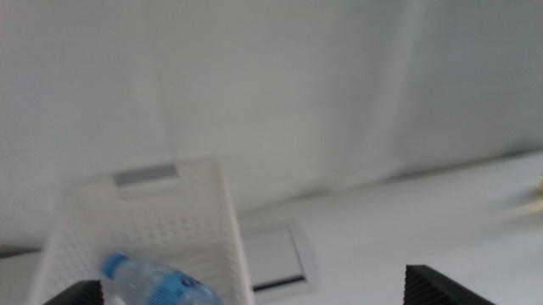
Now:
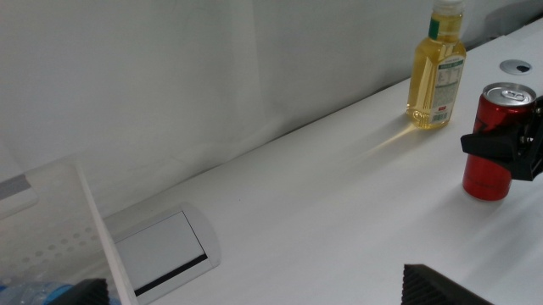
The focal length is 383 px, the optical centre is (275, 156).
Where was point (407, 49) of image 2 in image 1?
out of view
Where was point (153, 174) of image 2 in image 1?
[271, 187]
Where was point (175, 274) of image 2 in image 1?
[275, 288]
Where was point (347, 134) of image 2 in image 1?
[468, 194]
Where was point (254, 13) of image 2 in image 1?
[411, 61]
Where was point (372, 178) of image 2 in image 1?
[489, 249]
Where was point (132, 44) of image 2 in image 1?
[295, 71]
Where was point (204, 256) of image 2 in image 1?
[302, 277]
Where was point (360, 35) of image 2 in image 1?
[506, 98]
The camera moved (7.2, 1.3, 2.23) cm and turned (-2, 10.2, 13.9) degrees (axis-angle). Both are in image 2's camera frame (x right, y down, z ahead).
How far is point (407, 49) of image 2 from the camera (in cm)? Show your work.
In image 1: out of view, so can't triangulate
Estimated depth: about 67.1 cm
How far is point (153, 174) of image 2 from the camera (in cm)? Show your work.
In image 1: (271, 187)
Lens distortion: small
Corrected for the turn = (271, 187) rotated by (2, -10.2, -13.9) degrees = (209, 182)
Shift in x = 209 - 153 = 56 px
Pixels from centre = 209 - 275 = -66 px
Depth = (focal length * move right - pixels from centre * move ahead) / shift = (383 * 7.2 - (-66) * 2.23) / 56 = (2757.6 - (-147.18)) / 56 = 2904.78 / 56 = 51.9 cm
